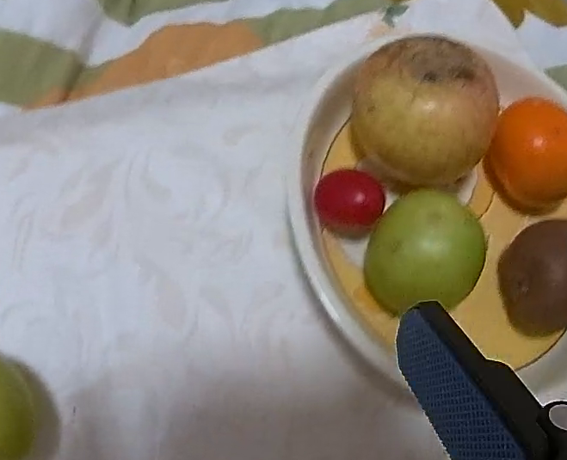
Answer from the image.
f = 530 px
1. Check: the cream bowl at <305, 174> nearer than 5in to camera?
no
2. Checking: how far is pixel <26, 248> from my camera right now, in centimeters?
Somewhere near 22.3cm.
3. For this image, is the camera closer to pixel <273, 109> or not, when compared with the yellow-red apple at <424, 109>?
no
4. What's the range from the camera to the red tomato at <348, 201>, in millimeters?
I'd say 225mm.
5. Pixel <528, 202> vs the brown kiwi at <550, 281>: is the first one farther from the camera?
yes
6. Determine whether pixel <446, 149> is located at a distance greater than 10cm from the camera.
yes
